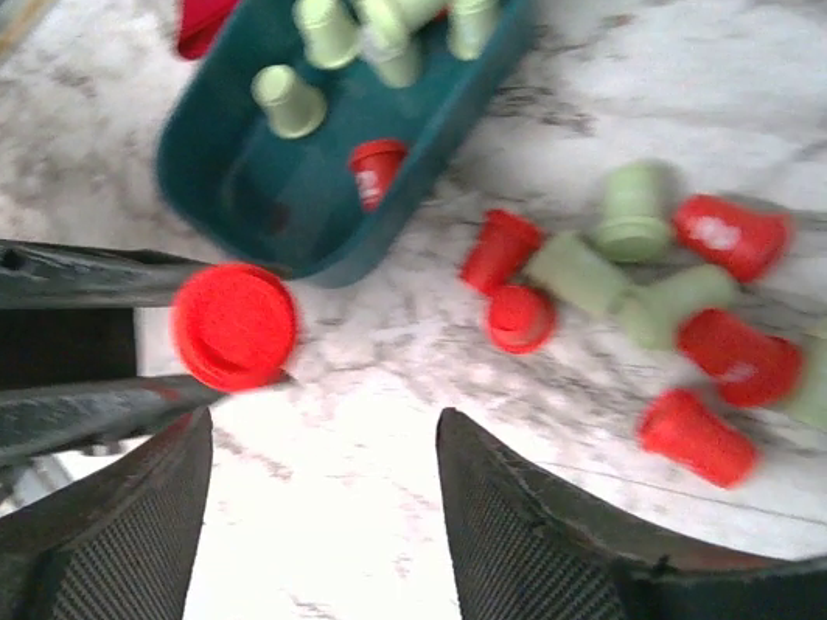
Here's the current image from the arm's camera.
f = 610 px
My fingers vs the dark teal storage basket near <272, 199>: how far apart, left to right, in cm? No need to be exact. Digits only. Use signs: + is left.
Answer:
4
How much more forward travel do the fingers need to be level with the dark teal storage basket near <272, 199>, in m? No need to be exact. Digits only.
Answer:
0.26
